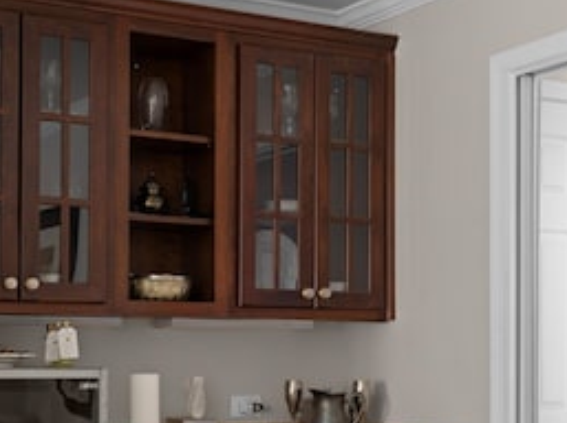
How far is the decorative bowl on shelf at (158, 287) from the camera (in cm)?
382.1
